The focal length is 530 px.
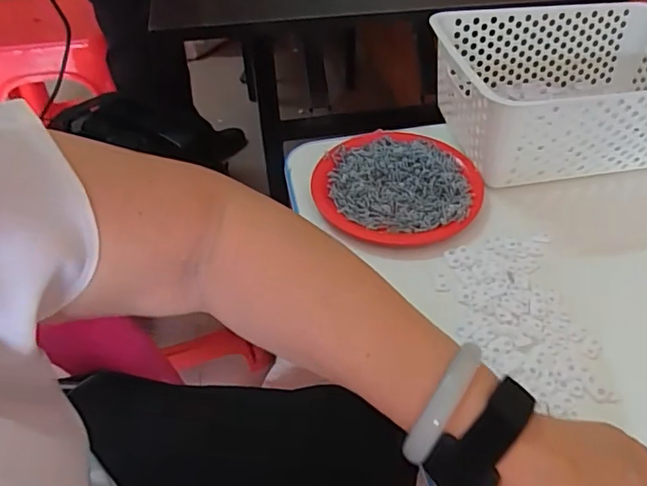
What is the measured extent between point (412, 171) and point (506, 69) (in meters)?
0.222

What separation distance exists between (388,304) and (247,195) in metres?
0.108

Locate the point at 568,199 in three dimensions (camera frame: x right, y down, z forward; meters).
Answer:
(0.251, -0.044, 0.509)

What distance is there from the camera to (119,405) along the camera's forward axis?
0.487 m

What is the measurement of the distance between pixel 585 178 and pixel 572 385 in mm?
251

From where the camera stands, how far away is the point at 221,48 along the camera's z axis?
1983mm

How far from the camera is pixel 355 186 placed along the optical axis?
519mm

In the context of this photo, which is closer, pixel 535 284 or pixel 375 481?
pixel 535 284

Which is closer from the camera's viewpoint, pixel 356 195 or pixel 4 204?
pixel 4 204

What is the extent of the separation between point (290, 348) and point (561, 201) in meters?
0.337

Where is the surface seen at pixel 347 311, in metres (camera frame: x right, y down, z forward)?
(0.015, 0.038, 0.301)

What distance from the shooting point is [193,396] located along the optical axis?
0.536m

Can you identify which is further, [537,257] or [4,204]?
[537,257]

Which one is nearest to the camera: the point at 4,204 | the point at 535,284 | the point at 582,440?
the point at 4,204

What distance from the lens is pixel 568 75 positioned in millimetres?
635

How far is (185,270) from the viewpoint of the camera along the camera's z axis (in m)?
0.299

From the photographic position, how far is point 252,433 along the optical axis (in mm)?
519

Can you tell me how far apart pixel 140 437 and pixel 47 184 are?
30.9 cm

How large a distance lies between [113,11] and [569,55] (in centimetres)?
81.5

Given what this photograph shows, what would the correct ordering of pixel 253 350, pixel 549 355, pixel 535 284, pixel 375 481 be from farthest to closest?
pixel 253 350, pixel 375 481, pixel 535 284, pixel 549 355

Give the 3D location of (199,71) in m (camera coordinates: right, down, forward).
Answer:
(-0.444, -0.630, 1.945)

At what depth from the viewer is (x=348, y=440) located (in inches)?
20.70

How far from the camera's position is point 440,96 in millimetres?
601
